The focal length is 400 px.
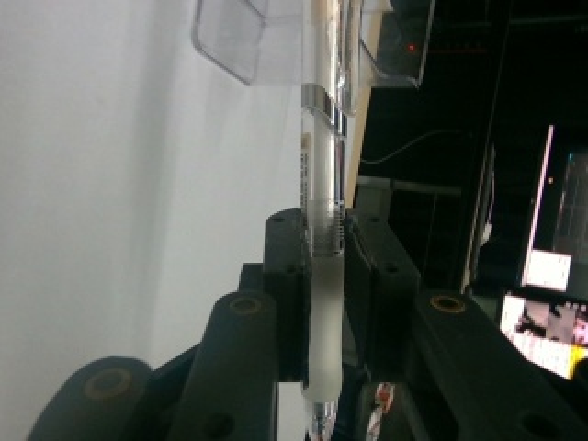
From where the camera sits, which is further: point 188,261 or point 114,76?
point 188,261

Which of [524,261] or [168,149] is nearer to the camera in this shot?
[168,149]

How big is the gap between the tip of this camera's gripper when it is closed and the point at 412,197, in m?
1.693

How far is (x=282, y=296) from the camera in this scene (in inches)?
3.08

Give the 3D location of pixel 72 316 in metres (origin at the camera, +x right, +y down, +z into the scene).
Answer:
(-0.091, 0.039, 0.161)

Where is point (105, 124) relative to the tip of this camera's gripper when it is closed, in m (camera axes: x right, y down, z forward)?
(-0.083, -0.046, 0.048)

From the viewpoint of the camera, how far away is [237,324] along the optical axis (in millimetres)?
65

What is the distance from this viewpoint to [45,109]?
0.138m

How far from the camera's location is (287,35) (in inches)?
10.84

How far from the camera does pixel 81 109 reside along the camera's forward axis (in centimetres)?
15.0

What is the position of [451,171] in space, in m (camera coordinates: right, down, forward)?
(0.669, -0.208, 1.713)

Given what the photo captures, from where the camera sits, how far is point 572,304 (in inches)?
63.72

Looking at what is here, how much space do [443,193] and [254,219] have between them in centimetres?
154.4

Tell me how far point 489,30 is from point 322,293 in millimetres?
1932

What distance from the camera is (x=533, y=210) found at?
166.9cm

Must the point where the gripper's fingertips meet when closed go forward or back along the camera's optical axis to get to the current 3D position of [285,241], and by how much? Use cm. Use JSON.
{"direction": "back", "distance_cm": 2.4}

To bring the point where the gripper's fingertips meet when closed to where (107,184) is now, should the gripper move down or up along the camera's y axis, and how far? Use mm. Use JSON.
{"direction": "up", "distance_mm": 21}

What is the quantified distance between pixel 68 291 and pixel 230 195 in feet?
0.365

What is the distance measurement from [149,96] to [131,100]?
0.035ft

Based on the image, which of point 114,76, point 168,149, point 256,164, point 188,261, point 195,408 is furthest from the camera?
point 256,164

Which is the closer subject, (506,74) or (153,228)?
(153,228)

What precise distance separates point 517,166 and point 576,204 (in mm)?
272

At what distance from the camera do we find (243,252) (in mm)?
269

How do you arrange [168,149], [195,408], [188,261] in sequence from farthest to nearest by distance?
[188,261] > [168,149] > [195,408]

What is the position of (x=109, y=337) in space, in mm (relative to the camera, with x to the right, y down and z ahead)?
(-84, 53, 180)

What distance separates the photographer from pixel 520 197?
5.570 ft

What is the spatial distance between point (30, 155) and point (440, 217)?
1.681 metres
